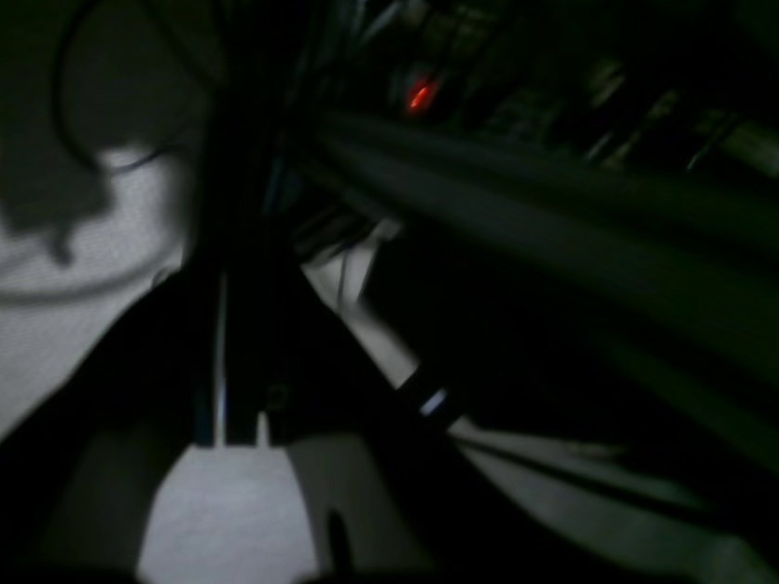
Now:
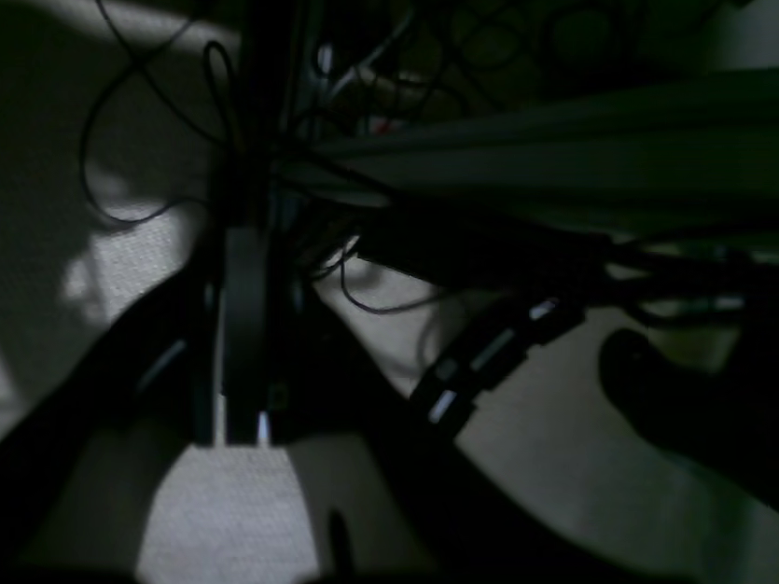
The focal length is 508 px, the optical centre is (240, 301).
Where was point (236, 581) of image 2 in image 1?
[201, 547]
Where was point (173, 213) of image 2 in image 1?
[161, 163]
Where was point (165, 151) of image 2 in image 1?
[157, 89]
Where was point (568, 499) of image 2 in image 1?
[556, 506]
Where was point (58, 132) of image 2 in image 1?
[26, 51]
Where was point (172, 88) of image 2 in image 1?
[171, 7]
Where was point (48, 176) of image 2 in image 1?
[13, 107]
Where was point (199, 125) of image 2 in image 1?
[201, 59]
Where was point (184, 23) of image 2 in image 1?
out of view
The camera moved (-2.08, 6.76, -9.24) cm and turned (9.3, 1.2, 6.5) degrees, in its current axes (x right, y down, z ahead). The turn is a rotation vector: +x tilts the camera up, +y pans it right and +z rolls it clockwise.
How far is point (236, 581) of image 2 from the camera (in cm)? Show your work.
In image 1: (201, 547)
Lens distortion: small
Corrected for the turn = (201, 547) rotated by (-9.3, -1.2, -6.5) degrees = (222, 663)
Disparity in y = 663 − 581 = 82 px
Pixels from centre = 663 − 301 = 362 px
Depth = (focal length × move down − pixels from centre × move ahead) ÷ disparity = (508 × 6.76 − 362 × (-9.24)) ÷ 82 = (3434.08 − (-3344.88)) ÷ 82 = 6778.96 ÷ 82 = 82.7 cm
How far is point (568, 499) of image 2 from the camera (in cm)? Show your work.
In image 1: (556, 506)
Lens distortion: small
Corrected for the turn = (556, 506) rotated by (-9.3, -1.2, -6.5) degrees = (592, 565)
Disparity in y = 565 − 499 = 66 px
Pixels from centre = 565 − 301 = 264 px
Depth = (focal length × move down − pixels from centre × move ahead) ÷ disparity = (508 × 6.76 − 264 × (-9.24)) ÷ 66 = (3434.08 − (-2439.36)) ÷ 66 = 5873.44 ÷ 66 = 89.0 cm
